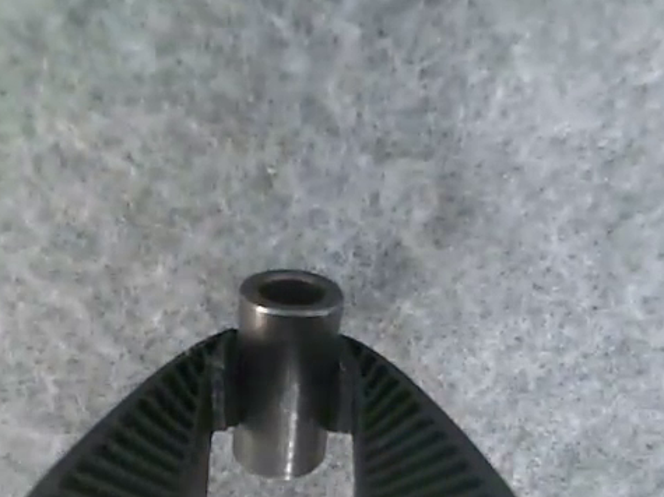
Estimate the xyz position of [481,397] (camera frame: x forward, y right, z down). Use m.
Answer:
(0.142, 0.034, 0.034)

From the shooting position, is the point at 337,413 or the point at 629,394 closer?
the point at 337,413

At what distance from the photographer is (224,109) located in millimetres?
124

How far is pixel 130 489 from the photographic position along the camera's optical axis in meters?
0.086

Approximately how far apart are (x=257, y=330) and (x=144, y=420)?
0.077 ft

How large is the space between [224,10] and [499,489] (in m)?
0.095

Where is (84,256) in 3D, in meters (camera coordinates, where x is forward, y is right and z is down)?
(0.131, -0.052, 0.002)

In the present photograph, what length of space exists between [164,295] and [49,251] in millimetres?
25

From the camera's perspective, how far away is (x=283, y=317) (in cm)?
10.7

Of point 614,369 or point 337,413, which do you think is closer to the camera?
point 337,413

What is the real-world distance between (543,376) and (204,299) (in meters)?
0.077

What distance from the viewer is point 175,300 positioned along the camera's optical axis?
134 millimetres

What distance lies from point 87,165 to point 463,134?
7.6 centimetres

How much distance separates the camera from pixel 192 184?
12.8 centimetres

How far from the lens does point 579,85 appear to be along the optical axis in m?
0.125

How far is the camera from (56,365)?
0.449 ft

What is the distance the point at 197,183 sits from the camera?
12.8 cm

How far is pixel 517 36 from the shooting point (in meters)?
0.122

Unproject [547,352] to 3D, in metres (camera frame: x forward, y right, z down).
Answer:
(0.140, 0.048, 0.023)

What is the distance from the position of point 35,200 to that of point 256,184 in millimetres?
45
